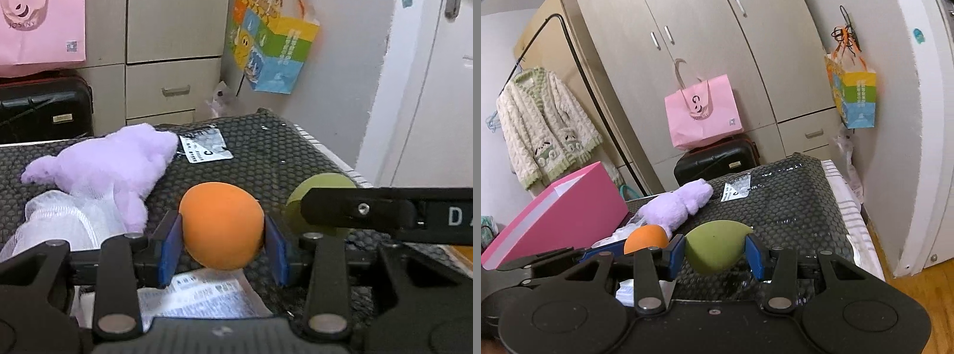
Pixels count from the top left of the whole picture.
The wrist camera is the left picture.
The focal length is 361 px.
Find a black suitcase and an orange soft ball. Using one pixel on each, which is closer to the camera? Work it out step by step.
Black suitcase: pixel (22, 113), depth ~ 74.0 cm
Orange soft ball: pixel (221, 223), depth ~ 14.1 cm
Depths: 14.1 < 74.0
Closer: orange soft ball
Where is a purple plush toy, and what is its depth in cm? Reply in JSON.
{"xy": [114, 165], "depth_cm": 23.7}
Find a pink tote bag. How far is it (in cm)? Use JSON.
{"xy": [22, 21], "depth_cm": 74.1}
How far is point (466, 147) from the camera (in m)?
0.903
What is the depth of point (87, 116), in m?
0.846
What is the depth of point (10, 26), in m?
0.729
